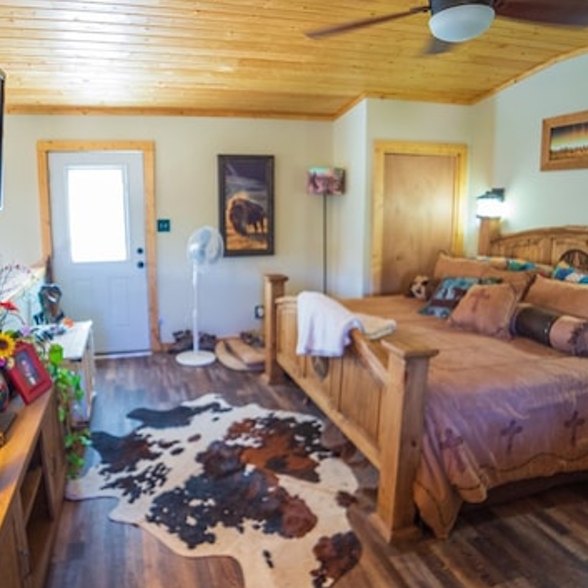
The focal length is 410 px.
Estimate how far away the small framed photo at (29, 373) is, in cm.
174.6
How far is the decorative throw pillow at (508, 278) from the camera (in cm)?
287.6
